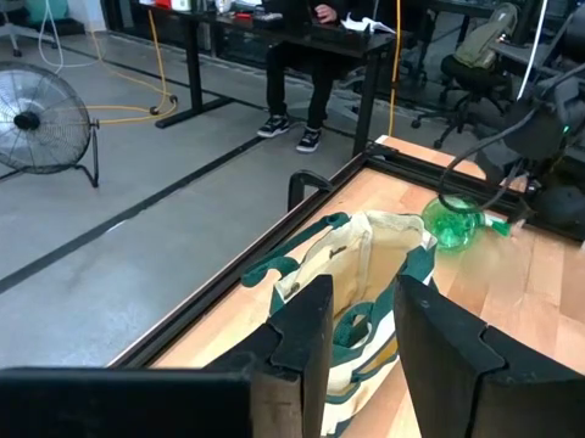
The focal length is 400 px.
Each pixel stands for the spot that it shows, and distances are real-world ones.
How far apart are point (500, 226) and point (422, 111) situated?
304.6 cm

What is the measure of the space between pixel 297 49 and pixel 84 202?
156.9cm

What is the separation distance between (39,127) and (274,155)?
131.1 cm

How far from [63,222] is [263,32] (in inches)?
55.33

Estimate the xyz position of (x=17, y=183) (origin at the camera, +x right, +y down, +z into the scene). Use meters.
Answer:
(-1.502, -0.197, 2.284)

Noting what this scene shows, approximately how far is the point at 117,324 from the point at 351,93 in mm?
2883

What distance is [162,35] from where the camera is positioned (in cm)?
436.8

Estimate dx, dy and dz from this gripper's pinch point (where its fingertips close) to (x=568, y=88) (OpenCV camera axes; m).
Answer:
(0.269, -0.157, 0.279)

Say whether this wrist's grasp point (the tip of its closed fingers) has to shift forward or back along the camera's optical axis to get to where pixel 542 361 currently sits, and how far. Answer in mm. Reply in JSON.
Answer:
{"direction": "back", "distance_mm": 50}

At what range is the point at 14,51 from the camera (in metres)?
4.035

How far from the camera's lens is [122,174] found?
7.903 ft

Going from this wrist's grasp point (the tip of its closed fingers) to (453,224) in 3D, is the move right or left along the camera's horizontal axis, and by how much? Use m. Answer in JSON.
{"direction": "right", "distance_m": 0.225}

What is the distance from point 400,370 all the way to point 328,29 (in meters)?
2.192

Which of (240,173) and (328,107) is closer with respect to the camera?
(240,173)

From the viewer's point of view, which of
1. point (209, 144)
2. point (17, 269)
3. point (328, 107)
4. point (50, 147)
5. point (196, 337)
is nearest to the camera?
point (196, 337)

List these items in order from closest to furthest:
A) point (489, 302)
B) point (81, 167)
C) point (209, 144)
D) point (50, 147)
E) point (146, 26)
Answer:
point (489, 302), point (50, 147), point (81, 167), point (209, 144), point (146, 26)

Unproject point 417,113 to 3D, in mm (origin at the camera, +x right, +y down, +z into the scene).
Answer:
(1111, -935, 3422)

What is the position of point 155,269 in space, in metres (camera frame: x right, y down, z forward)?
(-0.589, 0.220, 1.760)

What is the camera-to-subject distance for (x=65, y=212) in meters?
2.083

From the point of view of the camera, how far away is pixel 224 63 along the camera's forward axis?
14.255 feet

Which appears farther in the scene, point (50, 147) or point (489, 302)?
point (50, 147)

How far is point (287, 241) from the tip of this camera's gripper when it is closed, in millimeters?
467

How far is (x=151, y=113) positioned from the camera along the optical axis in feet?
10.347

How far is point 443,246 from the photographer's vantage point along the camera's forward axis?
23.22 inches

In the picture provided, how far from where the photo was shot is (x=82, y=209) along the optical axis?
2108mm

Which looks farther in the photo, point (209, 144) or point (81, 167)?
point (209, 144)

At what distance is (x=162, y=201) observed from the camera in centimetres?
219.7
